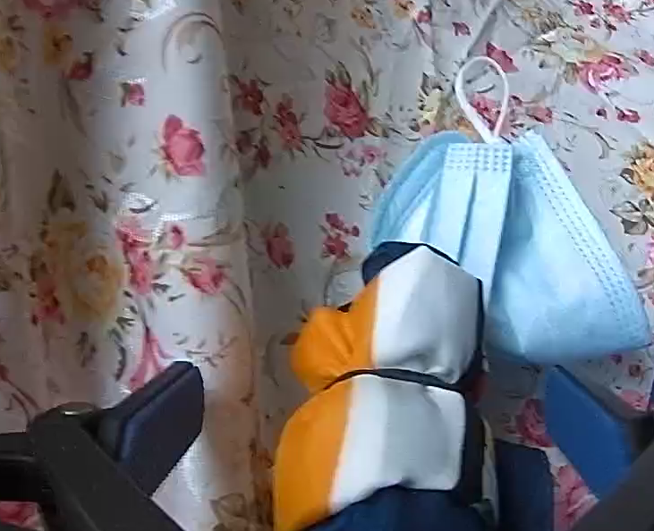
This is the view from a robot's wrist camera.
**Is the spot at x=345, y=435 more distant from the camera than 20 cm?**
no

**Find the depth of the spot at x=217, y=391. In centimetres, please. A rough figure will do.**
roughly 16 cm

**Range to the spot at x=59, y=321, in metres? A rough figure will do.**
roughly 0.17 m

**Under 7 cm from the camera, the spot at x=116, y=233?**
no

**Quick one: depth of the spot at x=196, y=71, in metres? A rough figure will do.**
roughly 0.18 m

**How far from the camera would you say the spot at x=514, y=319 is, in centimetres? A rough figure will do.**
roughly 18 cm

